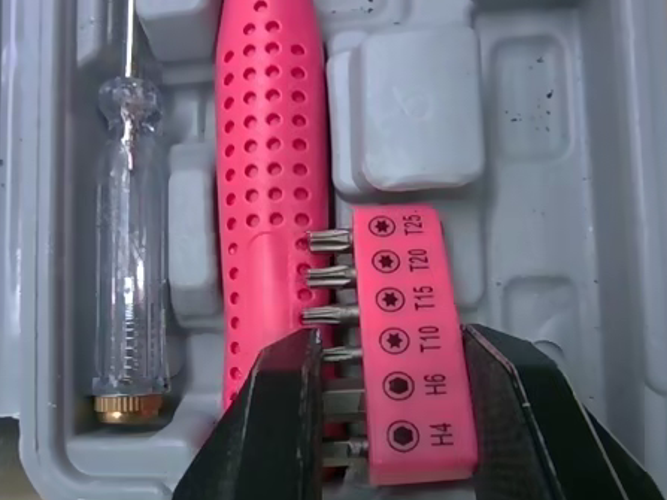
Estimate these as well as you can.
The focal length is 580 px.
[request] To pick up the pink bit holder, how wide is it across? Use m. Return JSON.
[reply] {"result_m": 0.017}
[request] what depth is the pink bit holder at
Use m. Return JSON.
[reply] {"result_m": 0.097}
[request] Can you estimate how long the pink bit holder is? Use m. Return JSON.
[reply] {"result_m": 0.049}
